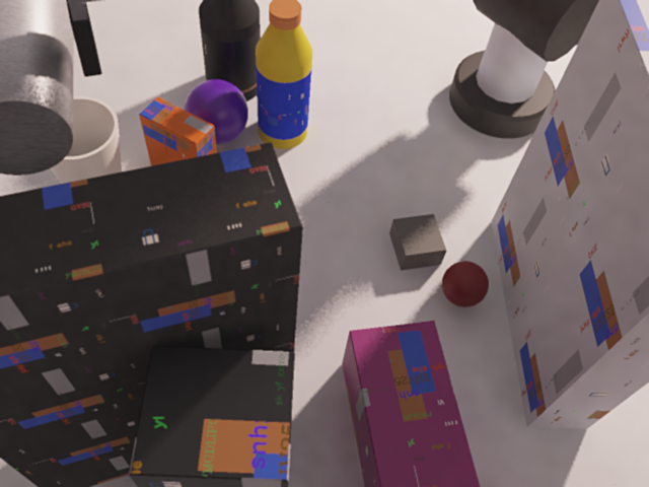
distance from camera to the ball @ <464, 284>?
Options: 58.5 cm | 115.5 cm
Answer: 58.5 cm
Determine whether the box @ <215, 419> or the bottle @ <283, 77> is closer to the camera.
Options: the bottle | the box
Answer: the box
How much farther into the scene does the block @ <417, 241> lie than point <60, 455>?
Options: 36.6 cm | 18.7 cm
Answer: 18.7 cm
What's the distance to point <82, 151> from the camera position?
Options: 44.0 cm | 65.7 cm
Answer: 65.7 cm
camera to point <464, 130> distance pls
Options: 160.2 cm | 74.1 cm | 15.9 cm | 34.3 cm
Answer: 74.1 cm
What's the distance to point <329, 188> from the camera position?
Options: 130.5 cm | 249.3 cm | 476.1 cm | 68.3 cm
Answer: 68.3 cm
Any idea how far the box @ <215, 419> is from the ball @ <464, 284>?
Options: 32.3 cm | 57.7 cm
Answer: 32.3 cm
